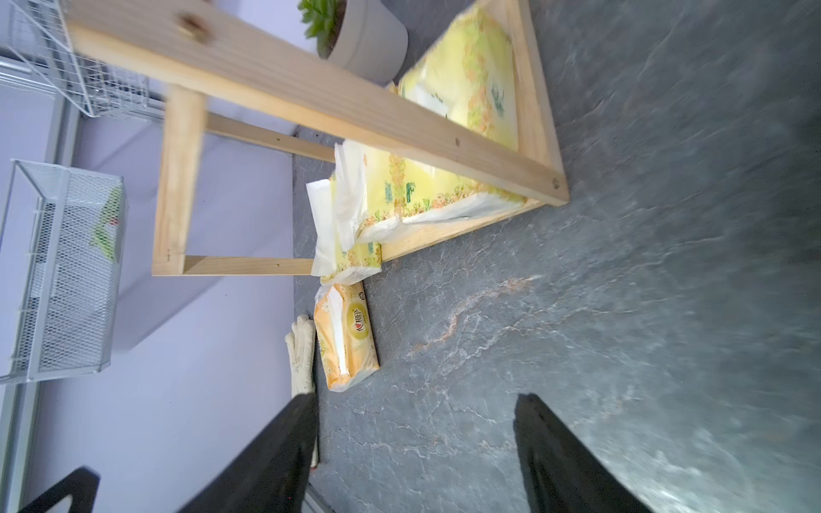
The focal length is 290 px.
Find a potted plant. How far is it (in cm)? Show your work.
Pixel: (363, 47)
Endpoints: (316, 42), (407, 42)
Span in the image = 407 - 316 = 91 px
True span ≈ 10.7 cm
Distance from the camera = focal length · true span / span in the image = 290 · 10.7 / 91 = 34.1 cm
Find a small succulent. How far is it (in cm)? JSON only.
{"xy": [323, 20], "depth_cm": 32.1}
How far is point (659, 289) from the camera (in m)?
0.163
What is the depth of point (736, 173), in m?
0.143
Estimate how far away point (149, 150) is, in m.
0.579
